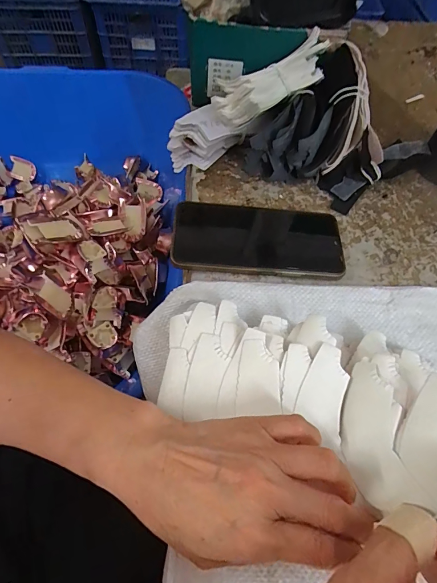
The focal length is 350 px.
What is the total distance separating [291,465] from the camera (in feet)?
0.628

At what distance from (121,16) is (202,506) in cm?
196.2

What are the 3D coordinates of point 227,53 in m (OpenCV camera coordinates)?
(0.011, -0.273, 0.404)

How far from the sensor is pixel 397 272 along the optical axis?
34.5 cm

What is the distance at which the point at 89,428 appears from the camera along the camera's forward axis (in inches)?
8.04

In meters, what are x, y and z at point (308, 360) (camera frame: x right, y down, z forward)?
(0.064, 0.049, 0.253)

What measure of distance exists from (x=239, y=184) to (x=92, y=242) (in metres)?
0.188

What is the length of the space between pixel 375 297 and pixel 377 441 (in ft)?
0.451

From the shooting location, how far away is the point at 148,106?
0.710 m

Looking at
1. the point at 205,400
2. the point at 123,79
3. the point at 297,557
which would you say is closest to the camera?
the point at 297,557

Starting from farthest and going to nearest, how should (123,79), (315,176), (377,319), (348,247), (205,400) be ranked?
1. (123,79)
2. (315,176)
3. (348,247)
4. (377,319)
5. (205,400)

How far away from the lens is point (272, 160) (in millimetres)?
369

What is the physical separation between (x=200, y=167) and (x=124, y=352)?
23.9cm

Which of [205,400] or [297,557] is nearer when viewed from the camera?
[297,557]

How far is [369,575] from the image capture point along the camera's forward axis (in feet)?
0.462

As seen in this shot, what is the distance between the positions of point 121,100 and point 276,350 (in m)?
0.641

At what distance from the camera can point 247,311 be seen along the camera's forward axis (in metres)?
0.303

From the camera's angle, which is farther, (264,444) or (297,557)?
(264,444)

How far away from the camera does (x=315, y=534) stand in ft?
0.589

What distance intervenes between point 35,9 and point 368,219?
1.702 metres

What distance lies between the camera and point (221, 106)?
37.4 cm

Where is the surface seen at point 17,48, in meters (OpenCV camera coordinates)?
(-0.889, -1.076, 1.561)

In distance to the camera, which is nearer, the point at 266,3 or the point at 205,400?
the point at 205,400
